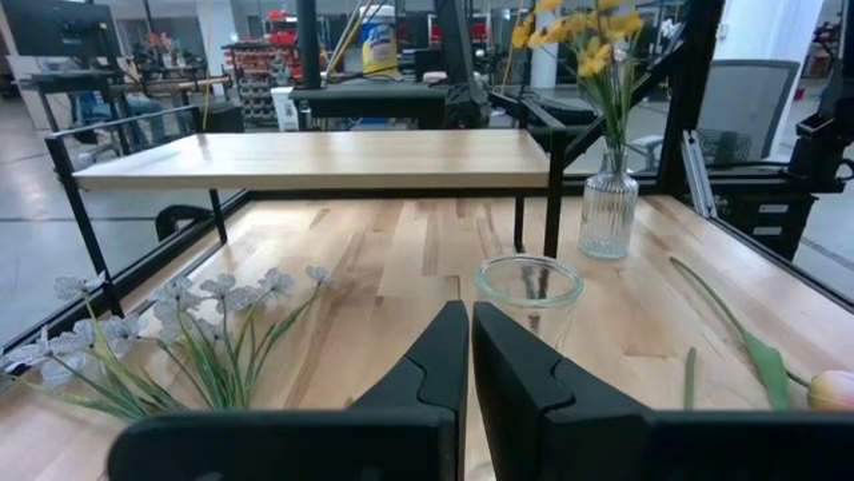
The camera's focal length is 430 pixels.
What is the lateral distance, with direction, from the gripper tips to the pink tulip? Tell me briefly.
Looks like 0.273 metres to the right.
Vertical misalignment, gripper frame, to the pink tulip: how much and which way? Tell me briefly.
0.142 metres down in the wrist view.
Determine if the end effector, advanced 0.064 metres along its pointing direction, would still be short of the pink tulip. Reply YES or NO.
YES
